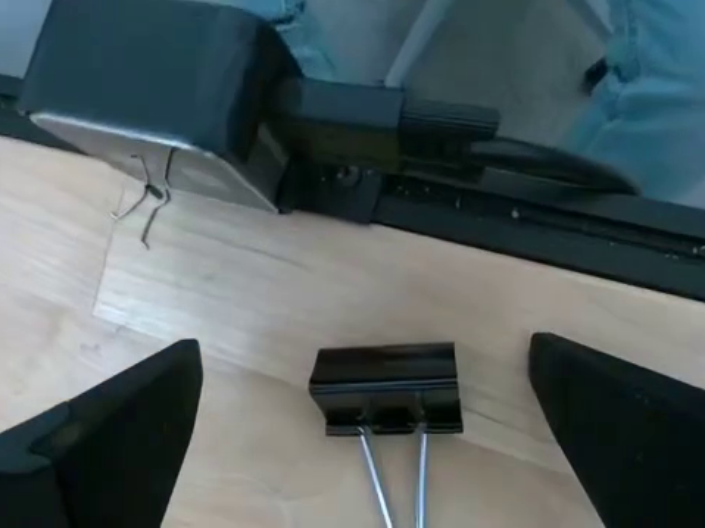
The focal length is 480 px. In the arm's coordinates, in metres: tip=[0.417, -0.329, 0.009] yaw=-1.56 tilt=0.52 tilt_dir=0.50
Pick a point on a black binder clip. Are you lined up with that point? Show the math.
Black binder clip: pixel (383, 387)
Going straight down, the gripper lands at: (361, 351)
Error right in the image: about 0.006 m
Error up in the image: about -0.007 m
Image right, in the arm's axes = (cos(yaw), sin(yaw)) = (cos(-1.56), sin(-1.56)) = (0.011, -1.000)
Image up, in the arm's axes = (-sin(yaw), cos(yaw)) = (1.000, 0.011)
Move = error right * image right + error up * image up = 0.006 * (0.011, -1.000) + (-0.007) * (1.000, 0.011) = (-0.007, -0.006) m
New position = tip + move = (0.417, -0.329) + (-0.007, -0.006) = (0.410, -0.335) m
Length of the move = sqrt((-0.007)^2 + (-0.006)^2) = 0.009 m
Lined up (within 0.02 m)? 0.009 < 0.02, so yes
